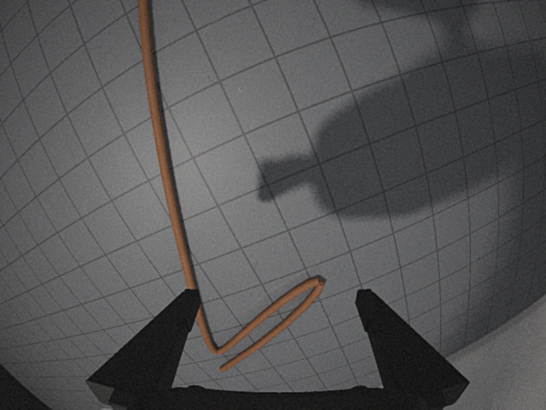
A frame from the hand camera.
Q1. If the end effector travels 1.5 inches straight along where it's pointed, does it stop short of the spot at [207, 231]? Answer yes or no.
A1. Yes.

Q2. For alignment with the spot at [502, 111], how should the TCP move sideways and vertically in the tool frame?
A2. Correction is 7.0 inches to the right and 3.5 inches up.

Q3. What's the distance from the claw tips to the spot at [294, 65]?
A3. The spot at [294, 65] is 5.1 inches away.

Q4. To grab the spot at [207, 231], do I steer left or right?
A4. Left, no doubt.

